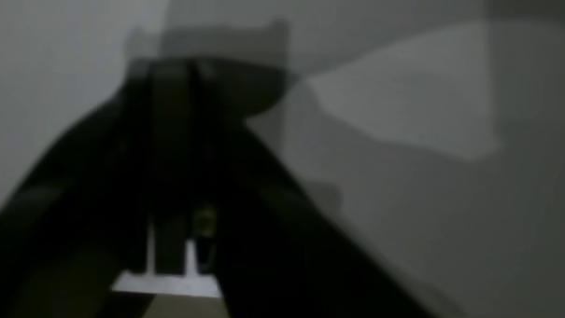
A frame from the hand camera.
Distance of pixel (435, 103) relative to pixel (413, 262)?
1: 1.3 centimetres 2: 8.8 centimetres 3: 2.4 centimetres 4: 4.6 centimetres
4
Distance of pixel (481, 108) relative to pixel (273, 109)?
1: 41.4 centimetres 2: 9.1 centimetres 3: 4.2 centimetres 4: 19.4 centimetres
3
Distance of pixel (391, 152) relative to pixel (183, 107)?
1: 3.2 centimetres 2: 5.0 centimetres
2
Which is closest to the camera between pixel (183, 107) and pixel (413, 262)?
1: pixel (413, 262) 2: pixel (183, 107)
2
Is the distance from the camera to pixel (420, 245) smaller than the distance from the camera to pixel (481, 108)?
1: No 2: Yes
1
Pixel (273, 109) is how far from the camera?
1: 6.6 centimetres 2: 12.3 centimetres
2
